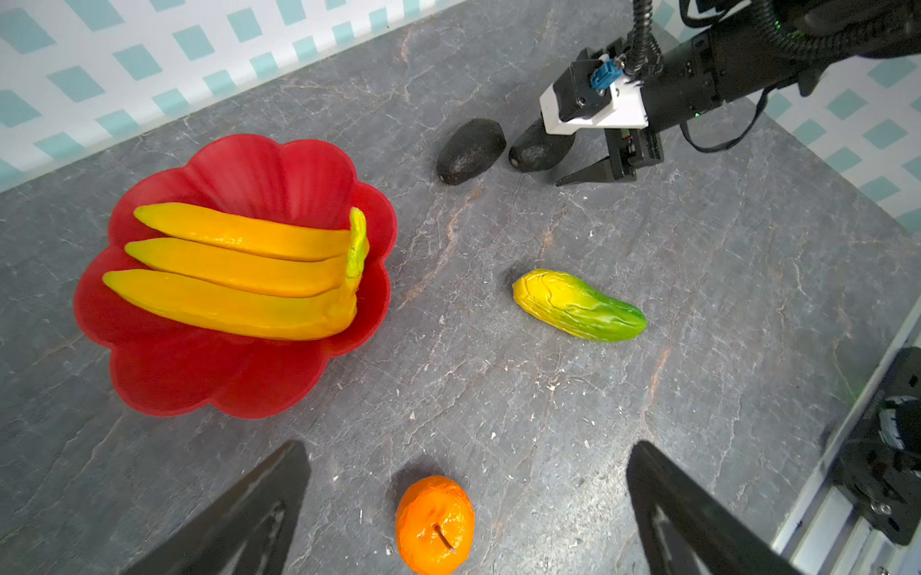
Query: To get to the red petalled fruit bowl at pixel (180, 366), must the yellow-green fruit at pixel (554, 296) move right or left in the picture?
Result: Left
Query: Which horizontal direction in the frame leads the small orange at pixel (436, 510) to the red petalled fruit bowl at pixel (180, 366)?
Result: Left
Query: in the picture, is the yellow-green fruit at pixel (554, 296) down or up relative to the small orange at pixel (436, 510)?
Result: Up
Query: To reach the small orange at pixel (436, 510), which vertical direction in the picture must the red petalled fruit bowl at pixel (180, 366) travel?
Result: Down
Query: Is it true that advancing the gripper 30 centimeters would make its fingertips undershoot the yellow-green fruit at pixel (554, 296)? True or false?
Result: False
